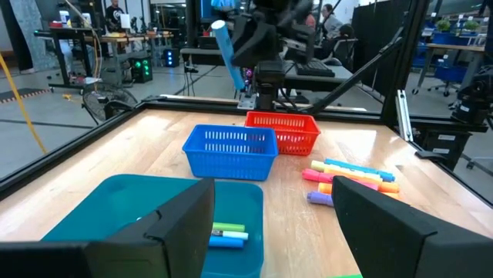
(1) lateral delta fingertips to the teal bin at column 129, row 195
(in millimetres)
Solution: Something like 162 millimetres to the left.
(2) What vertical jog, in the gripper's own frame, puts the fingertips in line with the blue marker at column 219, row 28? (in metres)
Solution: Move 0.084 metres up.
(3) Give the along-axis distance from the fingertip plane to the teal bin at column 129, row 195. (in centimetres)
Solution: 17.5 centimetres forward.
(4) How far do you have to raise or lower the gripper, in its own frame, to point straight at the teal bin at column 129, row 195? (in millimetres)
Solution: Go 116 millimetres down.
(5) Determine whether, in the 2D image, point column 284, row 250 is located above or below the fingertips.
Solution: In the 2D image, point column 284, row 250 is below the fingertips.
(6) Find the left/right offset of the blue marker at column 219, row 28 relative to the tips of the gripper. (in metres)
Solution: Something like 0.050 metres to the left.
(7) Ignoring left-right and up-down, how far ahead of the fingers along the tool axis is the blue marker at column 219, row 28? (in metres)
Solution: Roughly 0.269 metres.
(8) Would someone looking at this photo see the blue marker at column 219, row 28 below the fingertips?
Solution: No.
